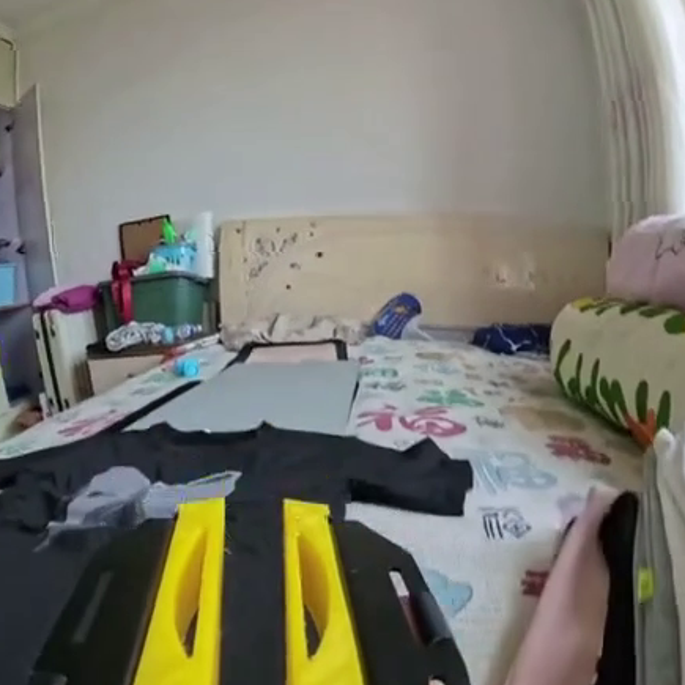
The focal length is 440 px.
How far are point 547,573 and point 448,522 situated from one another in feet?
0.577

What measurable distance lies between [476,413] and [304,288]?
217.3 cm

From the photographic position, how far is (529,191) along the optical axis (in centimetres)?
307.3

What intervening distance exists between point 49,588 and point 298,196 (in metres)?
3.196

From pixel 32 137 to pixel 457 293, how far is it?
385.8 centimetres

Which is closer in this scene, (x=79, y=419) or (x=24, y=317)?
(x=79, y=419)

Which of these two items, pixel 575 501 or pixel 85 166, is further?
pixel 85 166

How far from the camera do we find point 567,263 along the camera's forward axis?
121.06 inches

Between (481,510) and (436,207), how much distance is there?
281.9 centimetres

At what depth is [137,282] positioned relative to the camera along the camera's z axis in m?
2.924

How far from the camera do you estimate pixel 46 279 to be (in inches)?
136.83

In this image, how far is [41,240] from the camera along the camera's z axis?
3480 mm

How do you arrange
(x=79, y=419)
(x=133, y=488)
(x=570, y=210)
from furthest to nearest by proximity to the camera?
(x=570, y=210) → (x=79, y=419) → (x=133, y=488)

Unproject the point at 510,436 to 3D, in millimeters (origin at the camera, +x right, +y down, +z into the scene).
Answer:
(425, 208, 1080)

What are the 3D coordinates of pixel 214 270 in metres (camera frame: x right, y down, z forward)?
(-0.928, -0.579, 3.359)

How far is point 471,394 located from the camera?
59.64 inches

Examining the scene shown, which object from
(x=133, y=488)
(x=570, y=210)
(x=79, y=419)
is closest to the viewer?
(x=133, y=488)

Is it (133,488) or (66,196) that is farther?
(66,196)

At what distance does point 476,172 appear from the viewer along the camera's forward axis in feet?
10.252

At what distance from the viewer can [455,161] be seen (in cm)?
313.8

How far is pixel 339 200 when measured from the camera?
3.269 metres

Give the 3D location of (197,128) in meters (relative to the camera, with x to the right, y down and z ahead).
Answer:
(-1.004, -1.742, 3.322)

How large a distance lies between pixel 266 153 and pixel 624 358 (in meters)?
2.873
